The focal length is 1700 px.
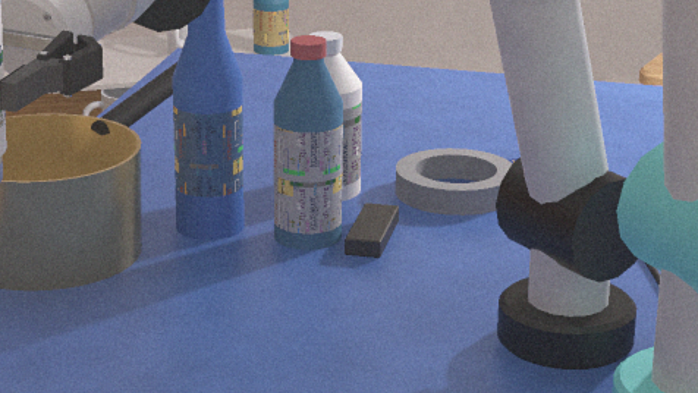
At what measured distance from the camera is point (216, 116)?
56.40 inches

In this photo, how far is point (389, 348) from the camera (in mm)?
1282

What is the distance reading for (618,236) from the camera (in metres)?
1.23

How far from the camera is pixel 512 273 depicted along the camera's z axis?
55.71 inches

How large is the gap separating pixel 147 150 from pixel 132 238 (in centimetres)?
28.3

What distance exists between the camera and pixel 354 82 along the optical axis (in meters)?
1.54

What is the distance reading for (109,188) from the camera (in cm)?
136.6

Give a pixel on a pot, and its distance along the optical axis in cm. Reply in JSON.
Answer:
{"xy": [57, 213], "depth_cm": 134.6}

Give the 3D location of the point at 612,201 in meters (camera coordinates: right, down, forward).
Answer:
(0.187, 0.004, 1.217)

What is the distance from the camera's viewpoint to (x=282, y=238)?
4.794 feet

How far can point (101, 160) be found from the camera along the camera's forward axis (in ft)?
4.88

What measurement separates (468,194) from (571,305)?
0.954 feet

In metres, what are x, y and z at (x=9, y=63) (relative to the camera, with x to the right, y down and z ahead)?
(-0.207, -0.081, 1.031)

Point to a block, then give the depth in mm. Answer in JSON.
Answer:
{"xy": [371, 230], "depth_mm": 1455}

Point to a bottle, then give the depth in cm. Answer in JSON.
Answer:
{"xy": [308, 150], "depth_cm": 142.2}
